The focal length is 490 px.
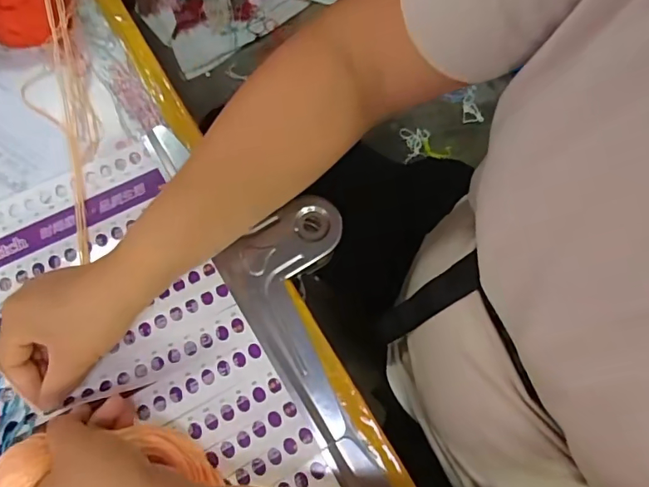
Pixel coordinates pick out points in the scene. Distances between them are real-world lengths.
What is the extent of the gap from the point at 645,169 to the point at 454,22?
136mm

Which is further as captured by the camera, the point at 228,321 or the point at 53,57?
the point at 53,57

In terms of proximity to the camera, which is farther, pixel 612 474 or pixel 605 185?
pixel 612 474

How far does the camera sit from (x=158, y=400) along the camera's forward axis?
1.202 ft

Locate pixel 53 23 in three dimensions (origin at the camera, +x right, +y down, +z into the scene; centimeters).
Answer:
(-24.3, -19.7, 42.5)

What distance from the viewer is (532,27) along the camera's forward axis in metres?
0.264

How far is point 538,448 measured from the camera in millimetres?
346

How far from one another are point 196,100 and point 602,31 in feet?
3.242

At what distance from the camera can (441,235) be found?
0.452 meters

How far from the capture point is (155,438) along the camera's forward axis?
0.327 metres

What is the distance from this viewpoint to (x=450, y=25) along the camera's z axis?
29.1 centimetres

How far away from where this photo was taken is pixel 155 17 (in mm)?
1161

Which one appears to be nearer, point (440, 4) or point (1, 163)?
point (440, 4)

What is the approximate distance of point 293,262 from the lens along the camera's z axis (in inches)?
15.69

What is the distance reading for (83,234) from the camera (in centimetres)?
39.6

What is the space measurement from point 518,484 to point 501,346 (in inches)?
4.09

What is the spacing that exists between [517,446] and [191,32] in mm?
1105

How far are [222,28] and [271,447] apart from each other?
1.053 meters

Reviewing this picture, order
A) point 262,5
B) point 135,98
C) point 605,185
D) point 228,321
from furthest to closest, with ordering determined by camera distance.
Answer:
point 262,5, point 135,98, point 228,321, point 605,185

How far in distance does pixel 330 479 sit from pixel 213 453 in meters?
0.088

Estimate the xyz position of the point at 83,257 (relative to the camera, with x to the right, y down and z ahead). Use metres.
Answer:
(-0.198, 0.011, 0.391)

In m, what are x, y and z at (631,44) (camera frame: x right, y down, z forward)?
(0.126, -0.082, 0.213)

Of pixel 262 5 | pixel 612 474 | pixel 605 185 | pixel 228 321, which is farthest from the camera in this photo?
pixel 262 5
